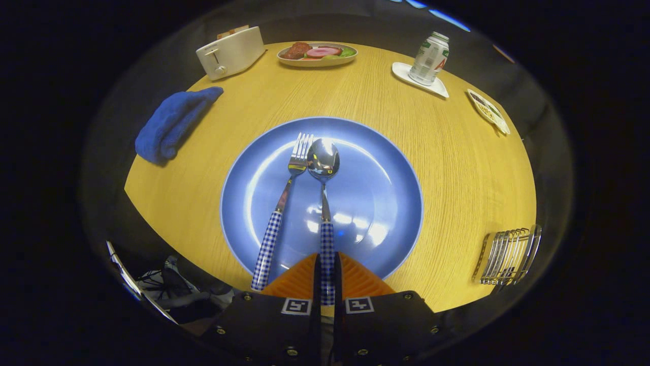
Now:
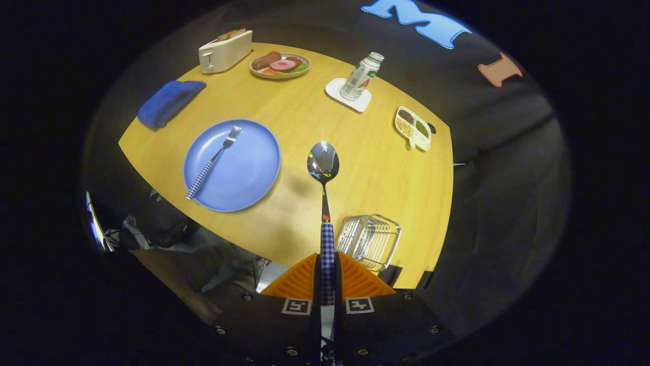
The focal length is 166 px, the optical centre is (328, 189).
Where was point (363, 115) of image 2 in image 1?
[449, 102]
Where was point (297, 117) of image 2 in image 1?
[389, 107]
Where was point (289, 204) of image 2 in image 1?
[436, 241]
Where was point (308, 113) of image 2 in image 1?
[397, 101]
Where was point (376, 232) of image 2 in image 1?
[507, 242]
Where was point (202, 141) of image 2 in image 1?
[248, 163]
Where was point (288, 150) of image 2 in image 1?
[407, 157]
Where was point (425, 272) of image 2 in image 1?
[521, 265]
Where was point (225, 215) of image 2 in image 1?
hidden
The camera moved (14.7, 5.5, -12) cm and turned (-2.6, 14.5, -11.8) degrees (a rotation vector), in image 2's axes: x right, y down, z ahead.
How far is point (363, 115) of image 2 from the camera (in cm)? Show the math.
In image 1: (449, 102)
Lens distortion: too large to triangulate
Depth by eye: about 42.7 cm
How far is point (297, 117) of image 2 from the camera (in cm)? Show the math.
In image 1: (389, 107)
Lens distortion: too large to triangulate
Depth by eye: about 36.8 cm
